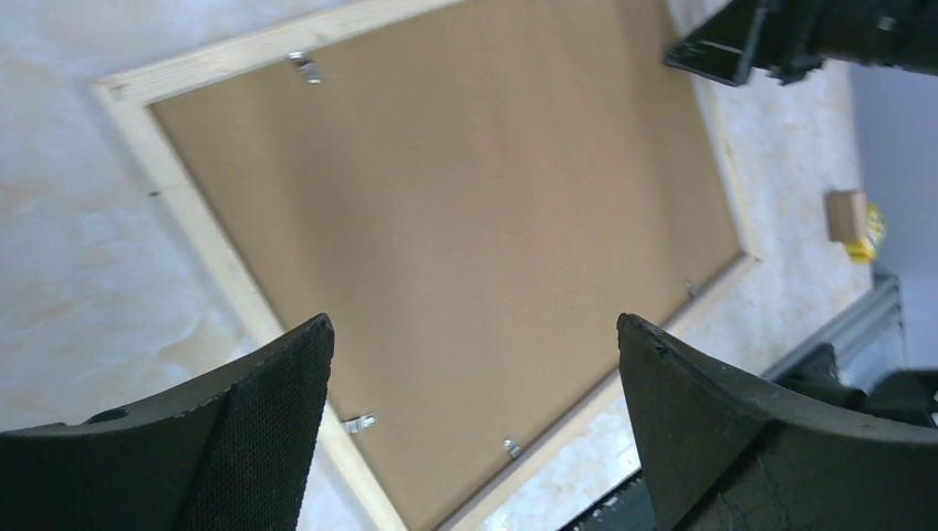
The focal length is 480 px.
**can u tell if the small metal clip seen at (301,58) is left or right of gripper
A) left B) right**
A) left

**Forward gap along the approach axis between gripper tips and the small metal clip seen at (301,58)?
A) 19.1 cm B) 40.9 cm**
A) 19.1 cm

